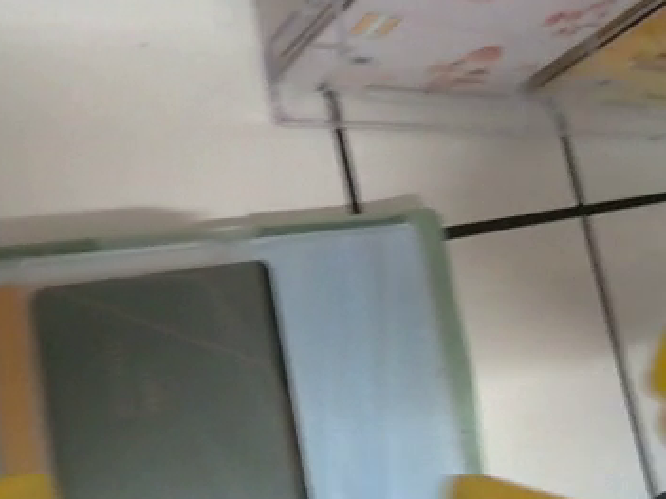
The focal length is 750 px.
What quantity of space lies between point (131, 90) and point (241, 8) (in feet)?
0.140

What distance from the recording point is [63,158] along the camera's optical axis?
0.162 m

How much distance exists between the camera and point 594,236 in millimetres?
272

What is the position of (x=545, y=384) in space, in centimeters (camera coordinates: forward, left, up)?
(24.3, -6.5, -4.2)

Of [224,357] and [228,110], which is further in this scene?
[228,110]

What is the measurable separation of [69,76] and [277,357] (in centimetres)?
8.1

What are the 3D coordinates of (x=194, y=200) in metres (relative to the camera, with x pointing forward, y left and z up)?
(0.180, 0.034, 0.012)

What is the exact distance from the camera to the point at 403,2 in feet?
0.578

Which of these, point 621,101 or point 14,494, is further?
point 621,101

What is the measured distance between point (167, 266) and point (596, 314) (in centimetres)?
16.0

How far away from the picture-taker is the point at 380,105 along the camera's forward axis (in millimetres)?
222

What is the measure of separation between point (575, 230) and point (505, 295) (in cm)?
4.4

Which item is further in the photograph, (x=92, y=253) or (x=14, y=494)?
(x=92, y=253)

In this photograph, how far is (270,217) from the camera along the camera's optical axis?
7.58 inches

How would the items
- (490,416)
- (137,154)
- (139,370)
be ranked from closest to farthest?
(139,370)
(137,154)
(490,416)

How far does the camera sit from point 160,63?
0.593 ft

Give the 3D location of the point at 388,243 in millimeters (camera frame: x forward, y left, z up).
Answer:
(205, -14, 2)

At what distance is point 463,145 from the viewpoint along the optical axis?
0.241 m

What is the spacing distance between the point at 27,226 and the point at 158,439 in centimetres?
5.3

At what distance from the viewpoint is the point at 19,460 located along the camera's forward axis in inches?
5.22

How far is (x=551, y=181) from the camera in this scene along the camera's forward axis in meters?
0.263

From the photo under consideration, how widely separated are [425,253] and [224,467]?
0.289ft

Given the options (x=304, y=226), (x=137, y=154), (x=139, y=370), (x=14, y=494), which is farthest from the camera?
(x=304, y=226)
